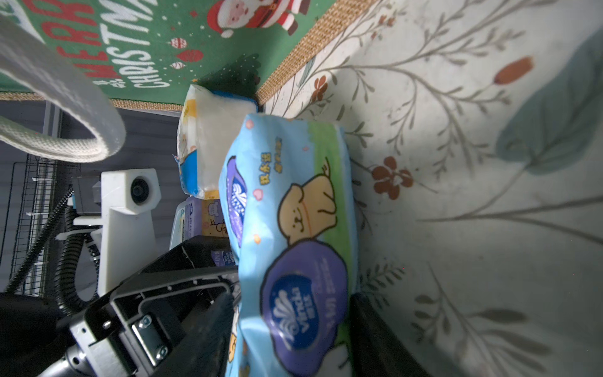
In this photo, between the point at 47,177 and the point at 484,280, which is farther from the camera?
the point at 47,177

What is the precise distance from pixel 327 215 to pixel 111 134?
11.7 centimetres

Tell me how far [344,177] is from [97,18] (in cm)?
14.2

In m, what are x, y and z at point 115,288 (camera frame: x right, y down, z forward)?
(-0.111, 0.061, 0.132)

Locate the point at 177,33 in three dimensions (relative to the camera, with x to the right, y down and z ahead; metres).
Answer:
(-0.067, -0.083, 0.123)

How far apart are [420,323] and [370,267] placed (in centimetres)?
2.8

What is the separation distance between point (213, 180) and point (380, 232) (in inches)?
5.44

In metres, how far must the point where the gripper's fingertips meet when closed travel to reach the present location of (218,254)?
0.104

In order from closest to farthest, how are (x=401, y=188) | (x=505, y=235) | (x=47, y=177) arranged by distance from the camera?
(x=505, y=235) < (x=401, y=188) < (x=47, y=177)

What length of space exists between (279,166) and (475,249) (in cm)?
7.5

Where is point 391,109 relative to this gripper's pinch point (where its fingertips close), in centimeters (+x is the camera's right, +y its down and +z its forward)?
(4.5, -8.3, 0.1)

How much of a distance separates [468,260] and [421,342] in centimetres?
3.8

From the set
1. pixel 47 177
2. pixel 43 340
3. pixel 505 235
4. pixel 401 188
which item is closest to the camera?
pixel 505 235

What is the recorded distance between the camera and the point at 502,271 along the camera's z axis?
65 mm

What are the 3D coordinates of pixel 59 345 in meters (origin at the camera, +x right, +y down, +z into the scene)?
(-0.156, 0.101, 0.142)

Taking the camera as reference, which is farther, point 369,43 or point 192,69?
point 192,69

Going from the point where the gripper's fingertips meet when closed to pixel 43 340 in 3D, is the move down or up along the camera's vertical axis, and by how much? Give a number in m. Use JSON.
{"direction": "down", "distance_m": 0.046}

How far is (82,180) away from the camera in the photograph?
0.464 ft

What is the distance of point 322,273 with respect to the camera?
0.082 m

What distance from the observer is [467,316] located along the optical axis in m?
0.072

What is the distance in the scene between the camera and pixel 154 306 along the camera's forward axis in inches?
4.88

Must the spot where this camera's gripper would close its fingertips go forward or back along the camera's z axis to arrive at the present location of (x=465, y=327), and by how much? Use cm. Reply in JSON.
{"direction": "back", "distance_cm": 2.2}

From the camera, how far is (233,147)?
0.100 meters

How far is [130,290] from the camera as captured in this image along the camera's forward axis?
0.403 ft

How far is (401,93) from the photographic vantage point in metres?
0.093

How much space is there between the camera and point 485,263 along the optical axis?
0.069 m

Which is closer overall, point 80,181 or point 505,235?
point 505,235
